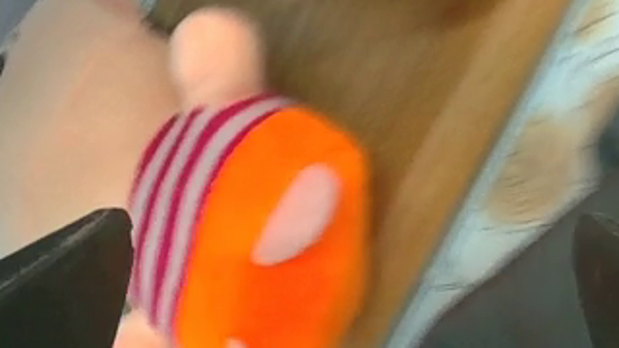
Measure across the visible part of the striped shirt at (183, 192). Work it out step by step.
Actual size ≈ 6.6 cm
Edge pixels: (129, 297), (228, 107)
Size in pixels = √((228 - 129)² + (297 - 107)²) = 214 px
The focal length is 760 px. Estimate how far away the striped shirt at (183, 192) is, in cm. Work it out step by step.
Depth = focal length × actual size / size in pixels = 760 × 6.6 / 214 = 23.4 cm
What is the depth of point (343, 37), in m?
0.29
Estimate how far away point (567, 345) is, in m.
0.21
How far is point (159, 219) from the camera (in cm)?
22.4
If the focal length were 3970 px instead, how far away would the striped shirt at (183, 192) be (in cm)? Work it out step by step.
Depth = focal length × actual size / size in pixels = 3970 × 6.6 / 214 = 122.4 cm
